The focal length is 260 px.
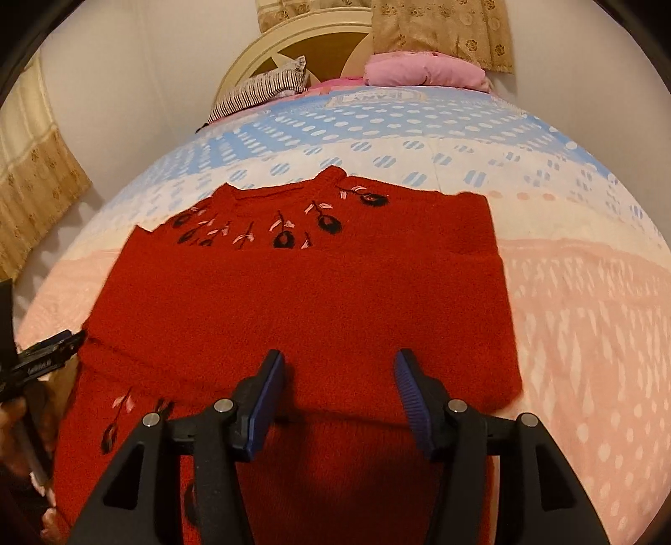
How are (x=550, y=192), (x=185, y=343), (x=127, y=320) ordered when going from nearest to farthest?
(x=185, y=343) → (x=127, y=320) → (x=550, y=192)

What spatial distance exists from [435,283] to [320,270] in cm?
7.1

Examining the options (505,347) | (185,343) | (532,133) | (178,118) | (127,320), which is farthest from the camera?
(178,118)

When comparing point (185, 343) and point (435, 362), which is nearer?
point (435, 362)

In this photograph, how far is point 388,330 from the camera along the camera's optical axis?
0.417 ft

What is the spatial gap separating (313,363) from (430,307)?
6.7cm

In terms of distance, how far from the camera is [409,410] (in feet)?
0.294

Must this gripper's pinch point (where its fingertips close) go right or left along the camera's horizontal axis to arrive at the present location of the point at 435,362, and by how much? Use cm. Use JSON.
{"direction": "right", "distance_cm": 4.4}

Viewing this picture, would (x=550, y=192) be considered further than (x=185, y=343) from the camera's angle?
Yes

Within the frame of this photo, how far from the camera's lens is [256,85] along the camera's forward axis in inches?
41.60

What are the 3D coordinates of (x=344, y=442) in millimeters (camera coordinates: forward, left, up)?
(101, -3, -68)

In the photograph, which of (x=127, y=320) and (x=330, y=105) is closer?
(x=127, y=320)

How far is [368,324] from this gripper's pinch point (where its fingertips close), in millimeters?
24

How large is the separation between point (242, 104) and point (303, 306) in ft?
4.951

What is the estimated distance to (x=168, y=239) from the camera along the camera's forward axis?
265mm

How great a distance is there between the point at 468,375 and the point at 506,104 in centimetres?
89.3

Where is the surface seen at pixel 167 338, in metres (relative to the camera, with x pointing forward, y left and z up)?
(0.145, 0.115, -0.033)

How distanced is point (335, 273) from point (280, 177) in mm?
220

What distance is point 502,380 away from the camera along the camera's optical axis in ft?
0.319

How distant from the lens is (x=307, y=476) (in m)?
0.093

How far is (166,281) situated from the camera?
189mm

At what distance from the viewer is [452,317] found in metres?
0.124

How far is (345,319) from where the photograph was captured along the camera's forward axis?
136 mm

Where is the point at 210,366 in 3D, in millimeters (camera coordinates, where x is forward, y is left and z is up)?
(128, 72, -43)

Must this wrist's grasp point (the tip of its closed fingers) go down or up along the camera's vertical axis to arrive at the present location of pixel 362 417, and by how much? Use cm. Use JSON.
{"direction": "down", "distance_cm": 2.0}

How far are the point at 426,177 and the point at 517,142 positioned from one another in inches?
9.71

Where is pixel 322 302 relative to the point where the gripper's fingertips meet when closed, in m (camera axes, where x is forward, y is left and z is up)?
(0.016, 0.010, 0.029)
